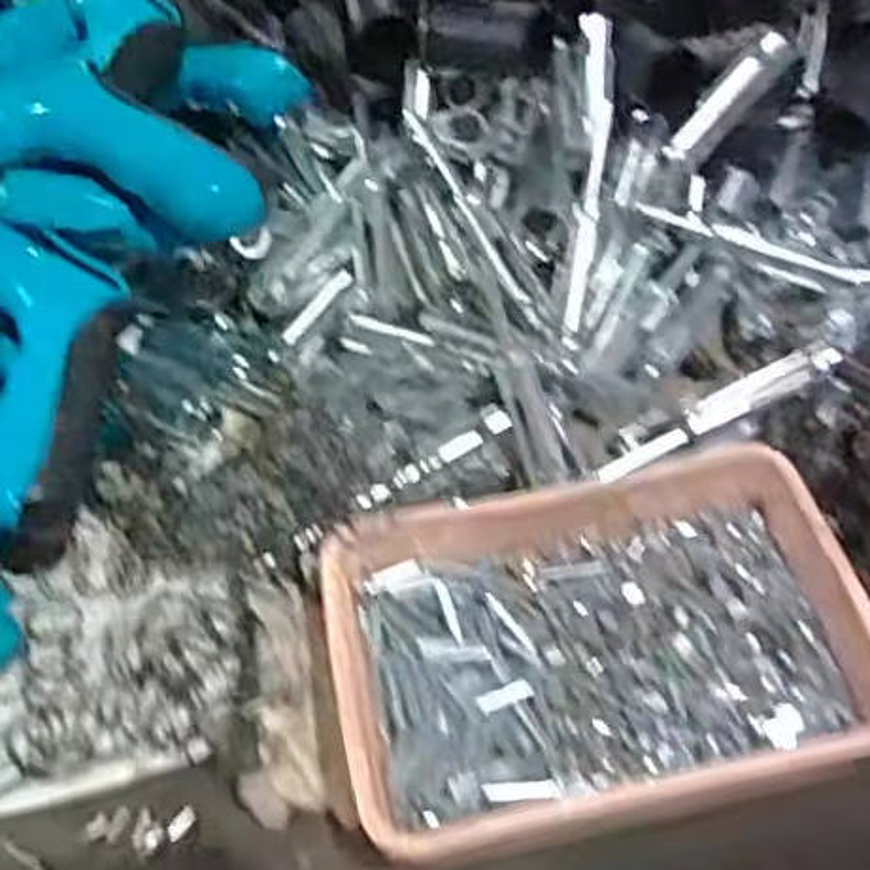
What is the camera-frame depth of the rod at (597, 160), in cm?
54.0
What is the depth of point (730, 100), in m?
0.54
